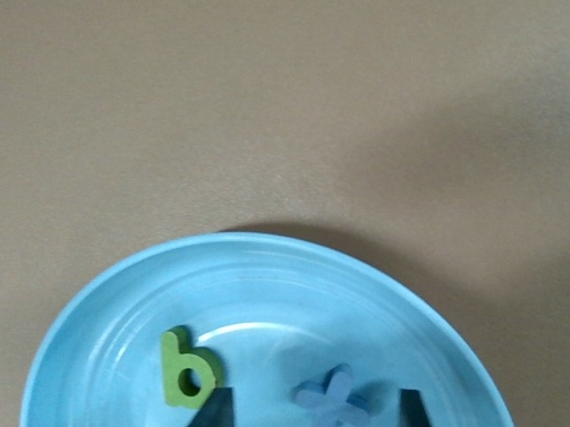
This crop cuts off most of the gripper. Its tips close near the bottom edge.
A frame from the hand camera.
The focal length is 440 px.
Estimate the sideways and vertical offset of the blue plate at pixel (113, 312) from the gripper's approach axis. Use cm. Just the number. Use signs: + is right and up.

-8.2, 4.0

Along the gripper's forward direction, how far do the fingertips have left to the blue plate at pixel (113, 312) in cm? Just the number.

1.6

